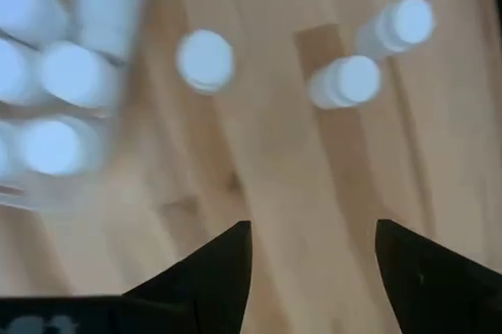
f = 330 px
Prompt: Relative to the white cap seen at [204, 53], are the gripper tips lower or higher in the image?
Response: In the image, the gripper tips appear lower than the white cap seen at [204, 53].

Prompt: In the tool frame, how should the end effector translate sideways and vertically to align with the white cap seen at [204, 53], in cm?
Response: Move the gripper 6.8 centimetres to the left and 5.8 centimetres up.

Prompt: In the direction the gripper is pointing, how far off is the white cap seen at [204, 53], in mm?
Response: I'd say 148 millimetres.

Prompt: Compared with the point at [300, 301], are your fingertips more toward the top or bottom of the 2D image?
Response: The fingertips are closer to the top edge than the point at [300, 301].

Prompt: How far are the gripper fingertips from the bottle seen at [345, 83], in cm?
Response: 17.6 centimetres away.

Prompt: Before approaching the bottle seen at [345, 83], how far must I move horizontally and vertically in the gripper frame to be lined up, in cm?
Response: The in-plane displacement from the gripper axis to the bottle seen at [345, 83] amounts to 3.4 centimetres to the right and 3.7 centimetres up.

